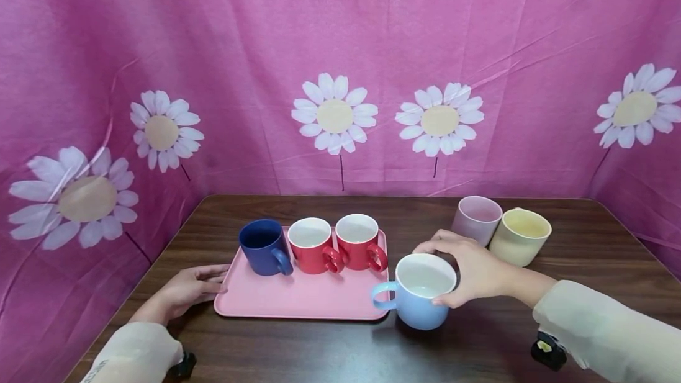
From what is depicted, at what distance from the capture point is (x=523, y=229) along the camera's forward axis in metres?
0.50

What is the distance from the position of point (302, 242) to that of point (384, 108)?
35.6cm

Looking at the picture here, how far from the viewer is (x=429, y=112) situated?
607mm

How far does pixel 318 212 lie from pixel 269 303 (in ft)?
0.86

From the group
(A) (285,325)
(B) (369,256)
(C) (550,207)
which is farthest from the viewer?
(C) (550,207)

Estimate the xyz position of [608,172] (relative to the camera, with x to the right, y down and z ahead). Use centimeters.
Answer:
(63.0, -5.1, 64.6)

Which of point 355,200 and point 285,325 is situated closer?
point 285,325

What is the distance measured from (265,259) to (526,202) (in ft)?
2.02

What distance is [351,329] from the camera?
46.4 cm

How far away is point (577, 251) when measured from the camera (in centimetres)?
55.6

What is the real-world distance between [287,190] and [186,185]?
9.49 inches

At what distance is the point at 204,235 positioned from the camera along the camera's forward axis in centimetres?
66.0

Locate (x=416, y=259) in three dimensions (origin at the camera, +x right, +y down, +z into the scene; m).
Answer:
(0.112, 0.110, 0.416)

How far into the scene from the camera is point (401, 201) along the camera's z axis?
736 mm

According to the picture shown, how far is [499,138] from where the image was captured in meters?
0.62

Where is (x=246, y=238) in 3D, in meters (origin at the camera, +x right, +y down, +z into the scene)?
(-0.167, 0.093, 0.520)

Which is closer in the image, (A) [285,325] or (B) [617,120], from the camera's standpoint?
(A) [285,325]

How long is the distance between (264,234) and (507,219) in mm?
447

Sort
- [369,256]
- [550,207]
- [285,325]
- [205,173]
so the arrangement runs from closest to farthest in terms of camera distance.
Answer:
[285,325], [369,256], [550,207], [205,173]

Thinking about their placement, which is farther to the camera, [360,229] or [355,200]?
[355,200]

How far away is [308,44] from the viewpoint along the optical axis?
531 millimetres

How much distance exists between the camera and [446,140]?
2.124ft

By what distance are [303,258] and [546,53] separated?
0.62 metres
